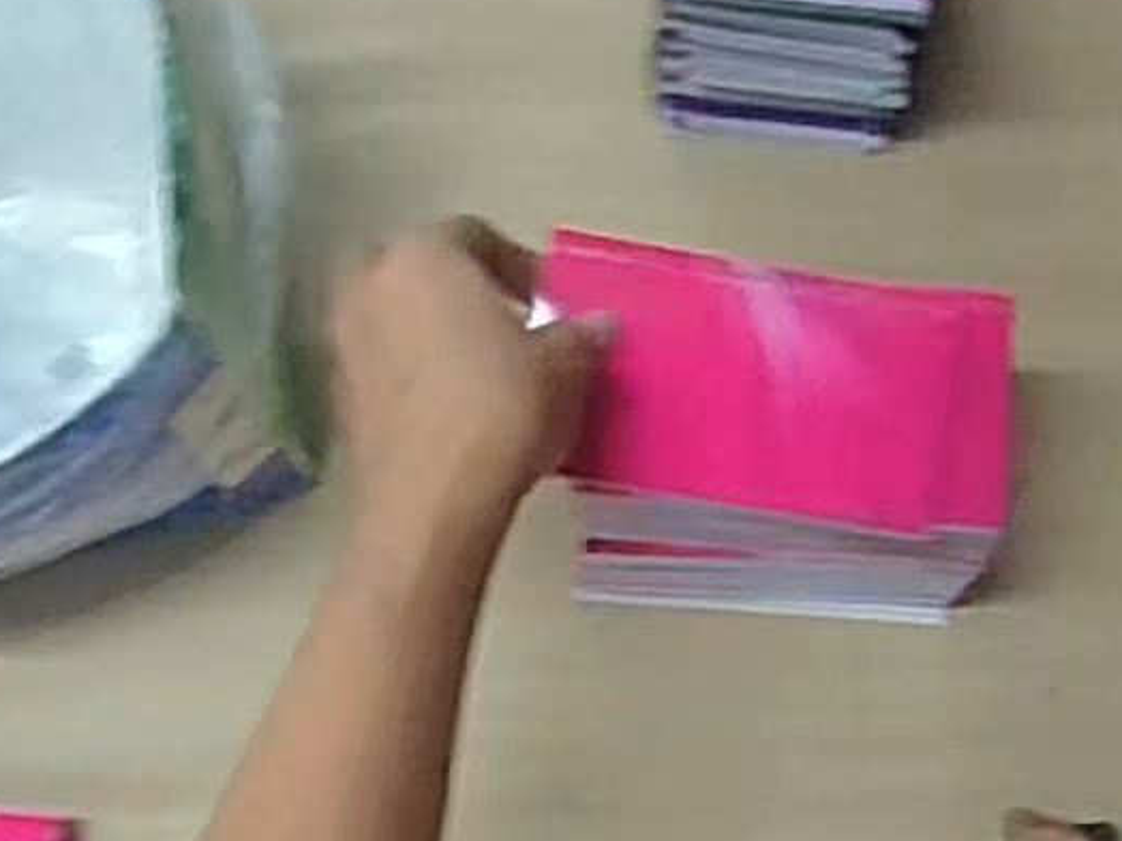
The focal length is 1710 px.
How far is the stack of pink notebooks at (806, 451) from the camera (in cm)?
57.2
